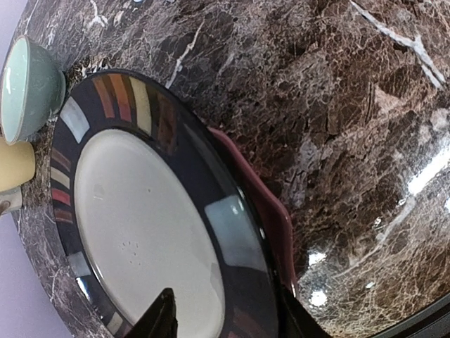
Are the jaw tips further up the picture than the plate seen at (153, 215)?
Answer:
No
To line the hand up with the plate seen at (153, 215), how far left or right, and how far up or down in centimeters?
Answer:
Left: 4.5 cm, up: 0.0 cm
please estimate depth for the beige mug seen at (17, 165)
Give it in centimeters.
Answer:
25.3 cm
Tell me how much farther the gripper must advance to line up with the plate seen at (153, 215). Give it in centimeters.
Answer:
6.2 cm
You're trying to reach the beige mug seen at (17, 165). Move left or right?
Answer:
Left
